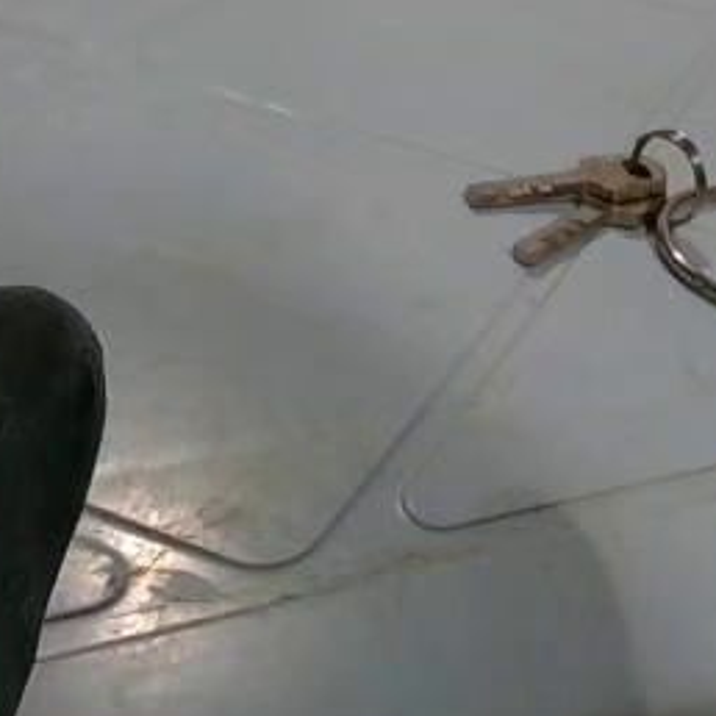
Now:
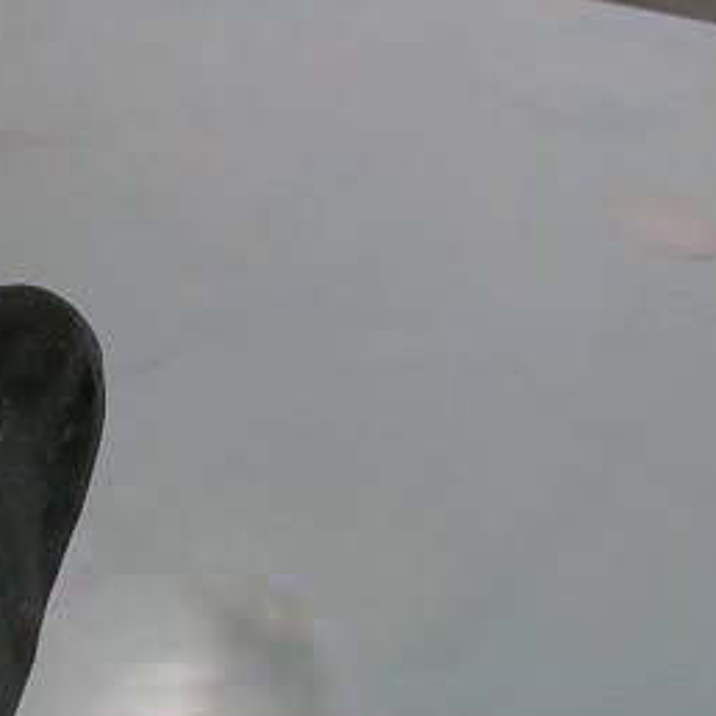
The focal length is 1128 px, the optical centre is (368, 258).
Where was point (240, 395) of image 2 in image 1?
out of view
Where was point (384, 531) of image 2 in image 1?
out of view
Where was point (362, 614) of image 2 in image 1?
[67, 18]
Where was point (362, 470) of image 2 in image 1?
out of view
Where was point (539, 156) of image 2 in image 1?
out of view
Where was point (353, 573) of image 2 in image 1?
out of view
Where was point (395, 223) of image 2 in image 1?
out of view
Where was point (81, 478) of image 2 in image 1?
on the gripper
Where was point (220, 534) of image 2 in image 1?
out of view
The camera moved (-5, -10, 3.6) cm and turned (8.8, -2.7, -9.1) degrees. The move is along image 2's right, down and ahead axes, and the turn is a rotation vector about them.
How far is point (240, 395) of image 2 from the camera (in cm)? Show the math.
Same point in image 1: out of view, so can't triangulate
Estimated depth: about 29.5 cm
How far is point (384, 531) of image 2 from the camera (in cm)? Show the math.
Same point in image 1: out of view, so can't triangulate
Estimated depth: about 26.2 cm
